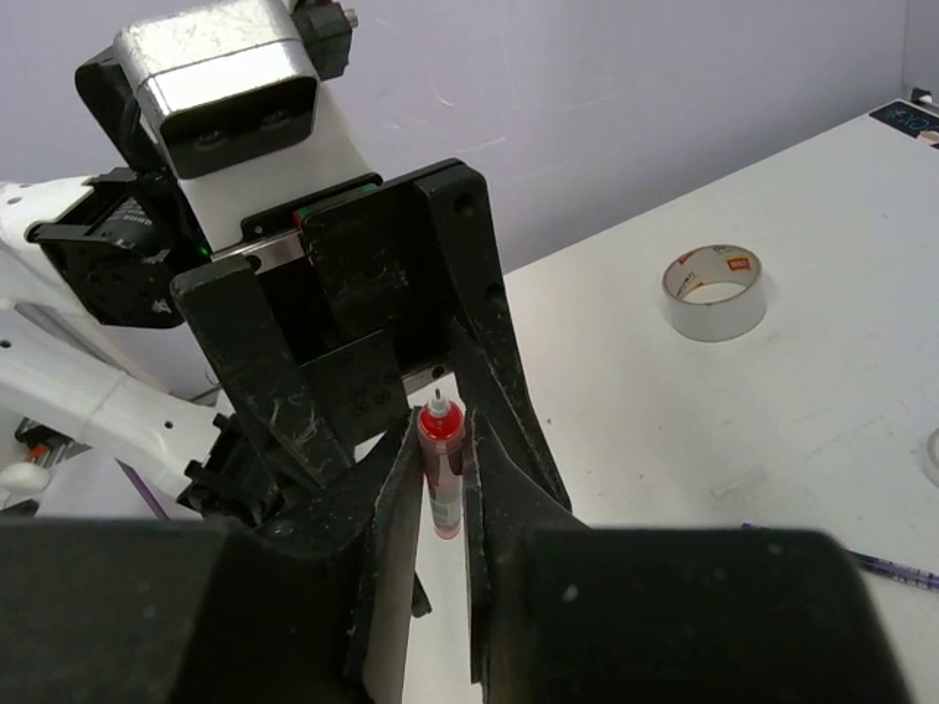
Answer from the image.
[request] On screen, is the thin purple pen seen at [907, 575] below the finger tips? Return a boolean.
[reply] True
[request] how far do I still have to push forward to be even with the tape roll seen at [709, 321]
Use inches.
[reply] 10.3
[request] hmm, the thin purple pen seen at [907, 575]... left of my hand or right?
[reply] right
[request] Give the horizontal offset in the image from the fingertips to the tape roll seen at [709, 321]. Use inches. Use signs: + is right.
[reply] +8.4
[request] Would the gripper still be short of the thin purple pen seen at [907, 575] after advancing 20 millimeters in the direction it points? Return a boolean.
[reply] True
